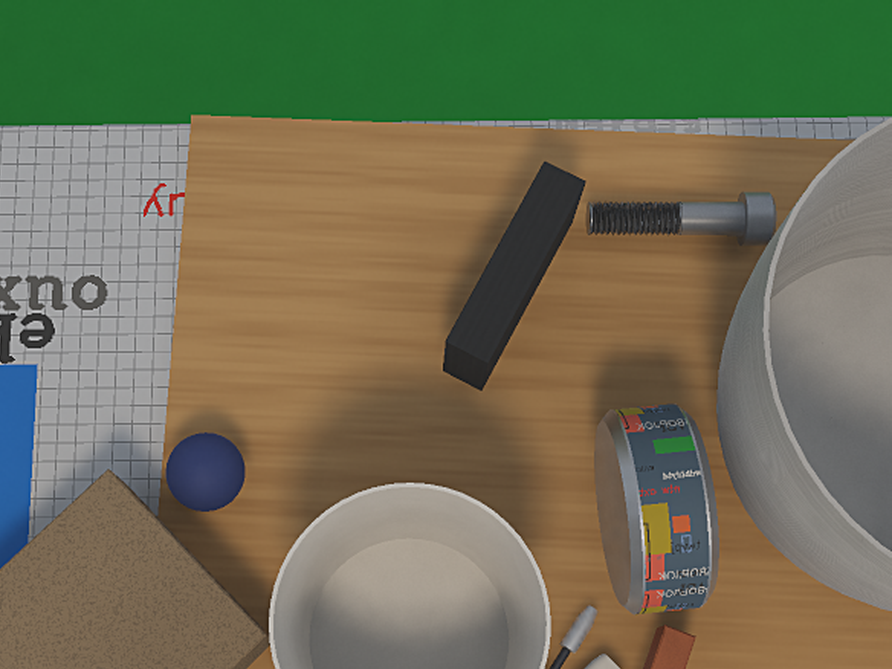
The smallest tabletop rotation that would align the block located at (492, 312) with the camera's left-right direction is 62°.
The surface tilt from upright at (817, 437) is 90°.
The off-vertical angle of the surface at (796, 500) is 1°.
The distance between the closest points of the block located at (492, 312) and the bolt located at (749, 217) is 0.6 centimeters.
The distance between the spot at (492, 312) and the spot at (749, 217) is 13.3 centimeters.
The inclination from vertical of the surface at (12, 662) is 90°.
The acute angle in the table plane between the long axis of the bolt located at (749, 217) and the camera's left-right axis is 0°.
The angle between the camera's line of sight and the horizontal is 74°.
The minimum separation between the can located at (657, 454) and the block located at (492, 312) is 5.3 centimeters.
